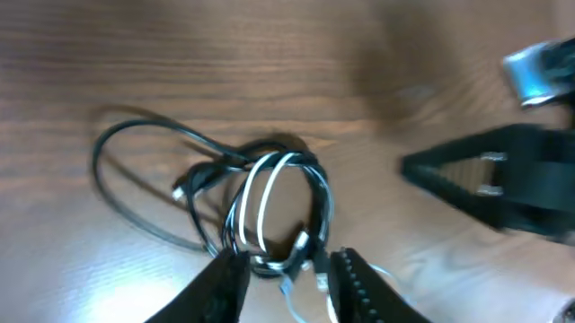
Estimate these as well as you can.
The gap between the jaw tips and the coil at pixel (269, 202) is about 175 mm.
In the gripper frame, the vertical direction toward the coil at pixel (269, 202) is down.
